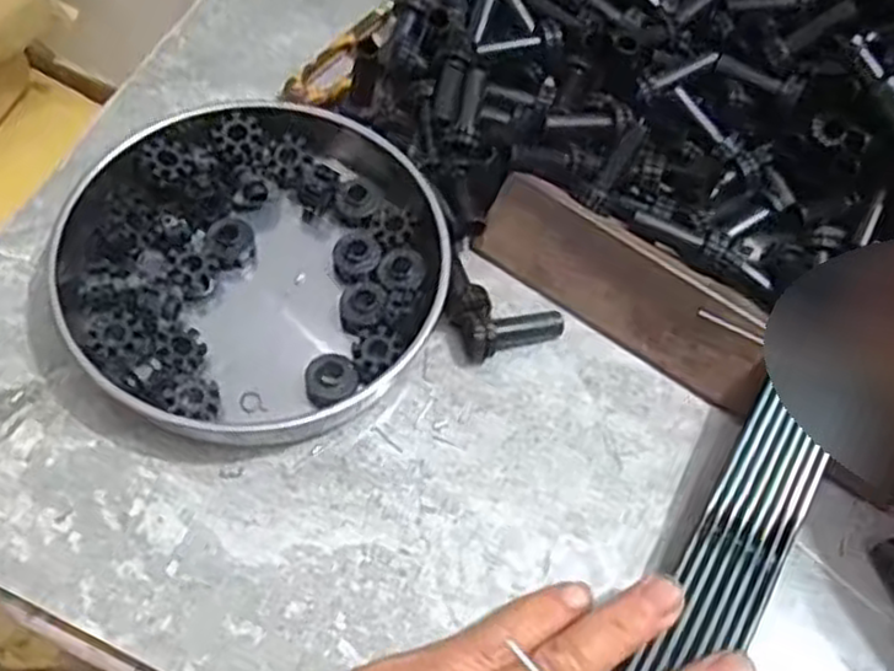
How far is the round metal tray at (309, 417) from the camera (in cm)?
33.8
